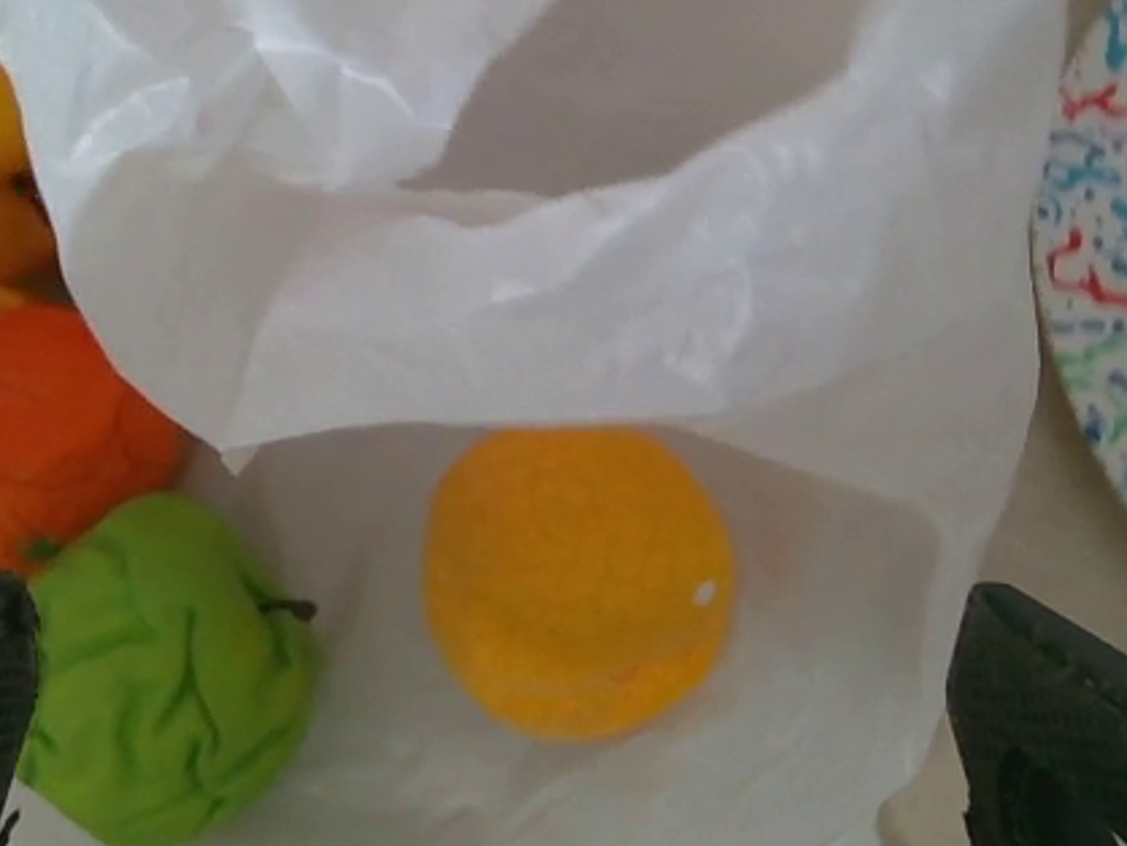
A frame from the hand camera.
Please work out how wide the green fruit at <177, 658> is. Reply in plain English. From the image, the width of the green fruit at <177, 658> is estimated at 2.5 in.
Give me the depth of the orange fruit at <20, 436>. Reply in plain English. From where the picture was taken, the orange fruit at <20, 436> is about 9.4 in away.
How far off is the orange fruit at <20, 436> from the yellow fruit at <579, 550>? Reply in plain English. The yellow fruit at <579, 550> and the orange fruit at <20, 436> sit about 5.0 in from each other.
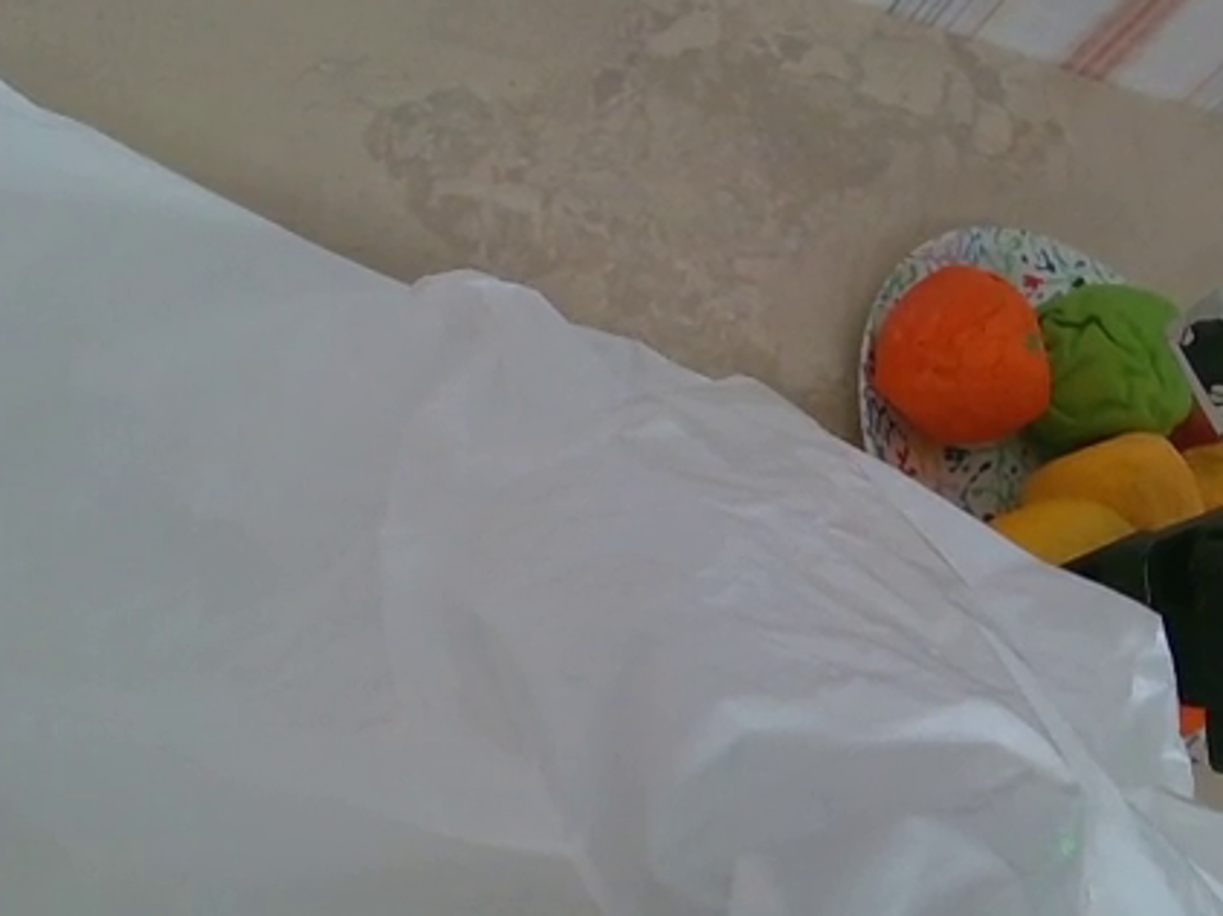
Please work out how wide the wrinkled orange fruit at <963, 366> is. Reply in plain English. From the image, the width of the wrinkled orange fruit at <963, 366> is estimated at 2.7 in.
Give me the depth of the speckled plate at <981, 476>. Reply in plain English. From where the picture was taken, the speckled plate at <981, 476> is about 18.3 in away.
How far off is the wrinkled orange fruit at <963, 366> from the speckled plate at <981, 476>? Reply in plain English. The speckled plate at <981, 476> and the wrinkled orange fruit at <963, 366> sit about 2.6 in from each other.
